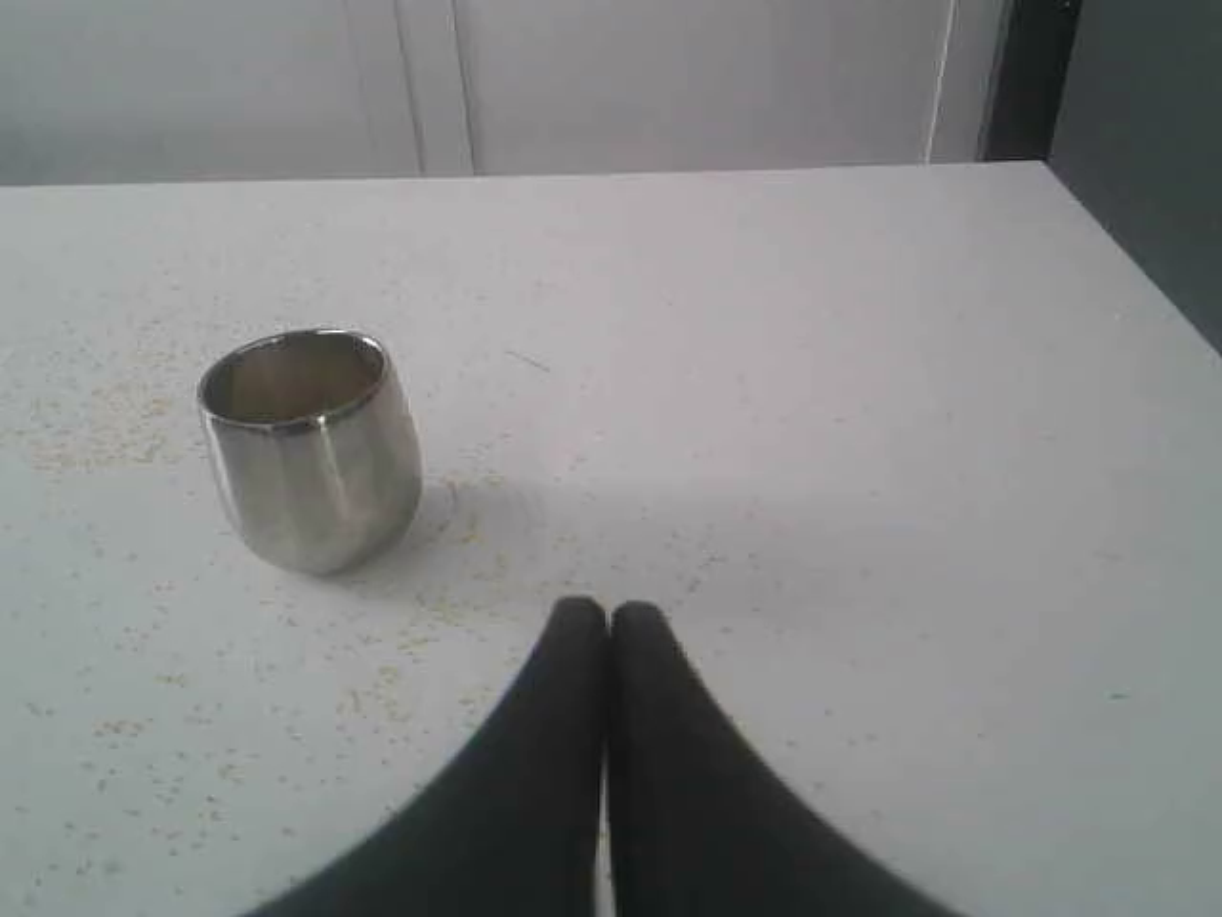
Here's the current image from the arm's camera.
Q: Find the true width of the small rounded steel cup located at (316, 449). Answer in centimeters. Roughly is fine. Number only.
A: 7
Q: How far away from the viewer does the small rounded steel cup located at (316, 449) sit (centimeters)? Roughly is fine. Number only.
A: 32
